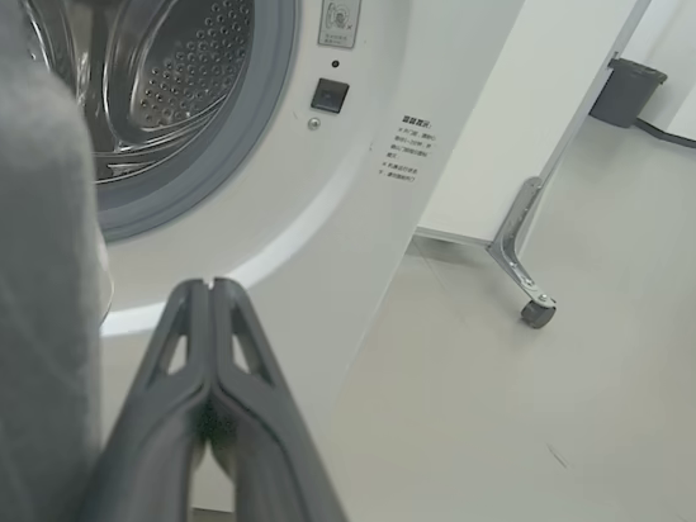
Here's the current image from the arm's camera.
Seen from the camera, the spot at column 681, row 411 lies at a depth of 117.1 centimetres.
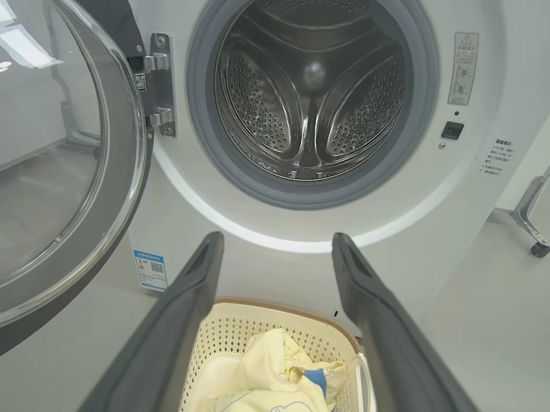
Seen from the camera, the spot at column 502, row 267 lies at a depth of 86.1 centimetres.
